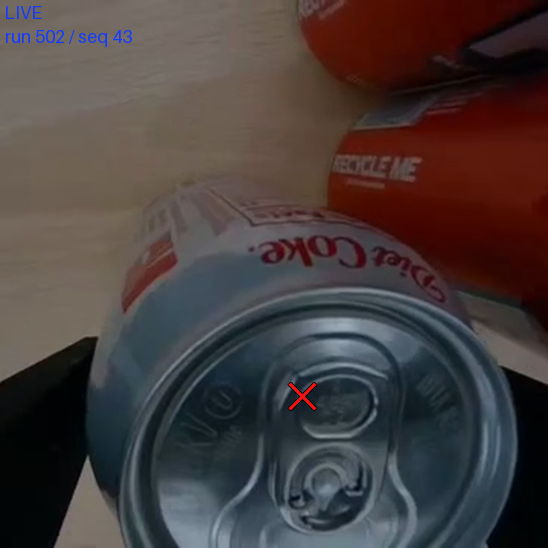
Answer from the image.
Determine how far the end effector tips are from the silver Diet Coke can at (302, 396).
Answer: 4 cm.
